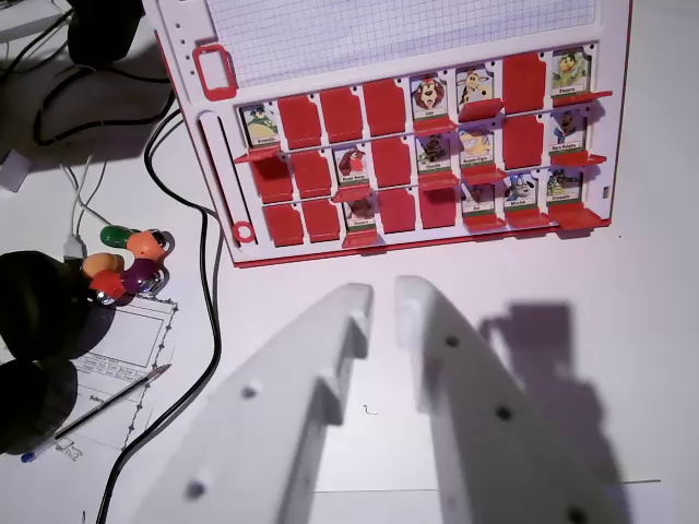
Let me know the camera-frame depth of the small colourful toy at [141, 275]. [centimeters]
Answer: 33.4cm
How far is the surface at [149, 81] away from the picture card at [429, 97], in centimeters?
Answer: 35.6cm
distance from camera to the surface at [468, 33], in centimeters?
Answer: 24.7cm
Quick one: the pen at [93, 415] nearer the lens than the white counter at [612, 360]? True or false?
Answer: false
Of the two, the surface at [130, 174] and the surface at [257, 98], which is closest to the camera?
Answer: the surface at [257, 98]
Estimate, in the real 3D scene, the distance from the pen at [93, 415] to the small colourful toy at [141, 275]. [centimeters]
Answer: 12.1cm
